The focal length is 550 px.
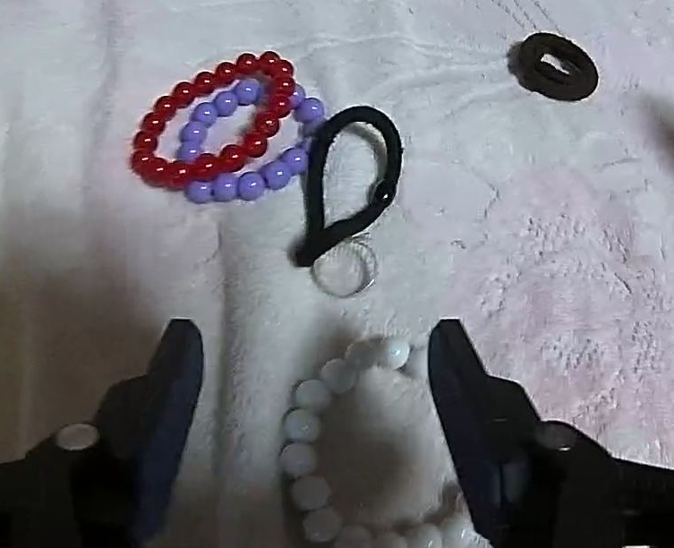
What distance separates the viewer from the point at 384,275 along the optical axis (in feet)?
0.583

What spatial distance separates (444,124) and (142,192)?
0.120m

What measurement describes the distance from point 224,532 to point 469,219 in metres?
0.130

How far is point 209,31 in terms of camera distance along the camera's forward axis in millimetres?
234

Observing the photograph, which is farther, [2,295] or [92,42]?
[92,42]

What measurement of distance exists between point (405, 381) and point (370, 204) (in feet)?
0.208

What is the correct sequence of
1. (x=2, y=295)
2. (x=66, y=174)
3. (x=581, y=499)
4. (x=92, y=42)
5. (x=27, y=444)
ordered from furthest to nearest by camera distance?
(x=92, y=42)
(x=66, y=174)
(x=2, y=295)
(x=27, y=444)
(x=581, y=499)

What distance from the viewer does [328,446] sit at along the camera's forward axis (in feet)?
0.486

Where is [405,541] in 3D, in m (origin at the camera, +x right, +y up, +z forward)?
(0.019, -0.073, 0.136)

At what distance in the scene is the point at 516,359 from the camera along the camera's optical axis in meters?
0.167

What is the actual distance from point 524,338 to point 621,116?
142 mm

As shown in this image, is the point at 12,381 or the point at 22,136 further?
the point at 22,136

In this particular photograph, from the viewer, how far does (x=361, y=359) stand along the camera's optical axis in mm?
162

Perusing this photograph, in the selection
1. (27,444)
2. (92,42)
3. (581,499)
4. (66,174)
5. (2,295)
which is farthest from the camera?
(92,42)

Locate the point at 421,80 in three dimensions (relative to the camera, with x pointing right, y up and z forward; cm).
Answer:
(3.7, 8.3, 22.8)

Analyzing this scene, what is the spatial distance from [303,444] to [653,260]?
0.493 ft

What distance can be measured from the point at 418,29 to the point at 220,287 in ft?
0.554

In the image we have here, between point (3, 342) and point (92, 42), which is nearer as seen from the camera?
point (3, 342)

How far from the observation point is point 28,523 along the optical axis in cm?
6.0

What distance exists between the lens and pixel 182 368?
0.337ft

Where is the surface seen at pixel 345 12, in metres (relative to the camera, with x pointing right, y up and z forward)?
(0.005, 0.130, 0.254)

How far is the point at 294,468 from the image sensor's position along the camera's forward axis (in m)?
0.144

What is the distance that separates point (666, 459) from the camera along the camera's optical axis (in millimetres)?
152
